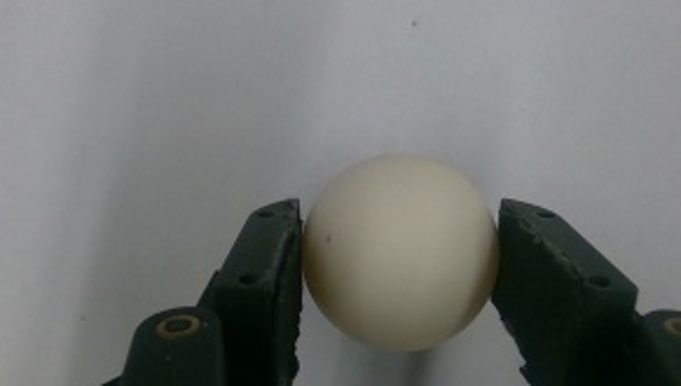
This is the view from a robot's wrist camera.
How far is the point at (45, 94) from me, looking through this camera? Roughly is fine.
approximately 15 cm
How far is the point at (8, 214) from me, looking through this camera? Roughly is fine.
approximately 15 cm
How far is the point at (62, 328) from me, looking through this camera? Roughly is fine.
approximately 15 cm
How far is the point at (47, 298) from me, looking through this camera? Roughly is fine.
approximately 15 cm
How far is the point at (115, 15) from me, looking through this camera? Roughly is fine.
approximately 15 cm
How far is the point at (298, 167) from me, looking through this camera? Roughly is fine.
approximately 14 cm
